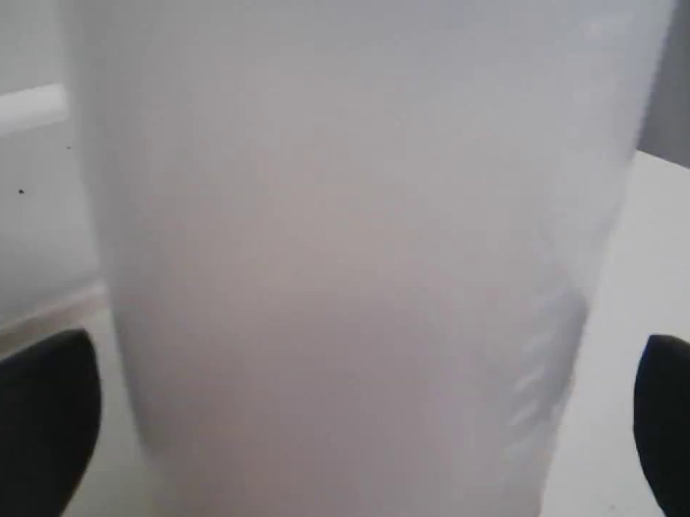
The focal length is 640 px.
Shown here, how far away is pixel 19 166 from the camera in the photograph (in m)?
0.286

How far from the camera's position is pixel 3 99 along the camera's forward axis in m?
0.341

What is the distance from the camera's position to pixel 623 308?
232 mm

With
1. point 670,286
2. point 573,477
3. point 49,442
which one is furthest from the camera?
point 670,286

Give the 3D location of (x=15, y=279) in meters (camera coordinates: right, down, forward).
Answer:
(-0.112, 0.007, 0.223)

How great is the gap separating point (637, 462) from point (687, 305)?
0.279 ft

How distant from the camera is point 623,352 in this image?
21.2 cm

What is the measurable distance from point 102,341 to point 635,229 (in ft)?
0.720

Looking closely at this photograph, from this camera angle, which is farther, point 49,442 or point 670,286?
point 670,286

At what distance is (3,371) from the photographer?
8.5cm

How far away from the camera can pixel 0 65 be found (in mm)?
379

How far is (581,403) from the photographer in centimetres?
19.3

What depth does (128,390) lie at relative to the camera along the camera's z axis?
195 mm

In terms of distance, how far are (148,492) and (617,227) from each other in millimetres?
215

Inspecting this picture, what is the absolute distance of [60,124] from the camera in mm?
324

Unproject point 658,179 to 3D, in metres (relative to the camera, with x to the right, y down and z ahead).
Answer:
(0.158, -0.040, 0.321)

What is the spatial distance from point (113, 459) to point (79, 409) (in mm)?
82

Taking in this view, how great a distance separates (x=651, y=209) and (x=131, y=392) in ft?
0.775

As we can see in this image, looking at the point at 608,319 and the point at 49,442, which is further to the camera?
the point at 608,319

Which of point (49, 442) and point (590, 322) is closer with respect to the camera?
point (49, 442)

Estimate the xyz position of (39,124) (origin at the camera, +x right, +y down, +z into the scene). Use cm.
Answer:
(-15.1, -6.6, 32.2)

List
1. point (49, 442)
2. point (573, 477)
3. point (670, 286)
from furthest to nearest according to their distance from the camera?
point (670, 286) → point (573, 477) → point (49, 442)

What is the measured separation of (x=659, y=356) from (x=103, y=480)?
133mm
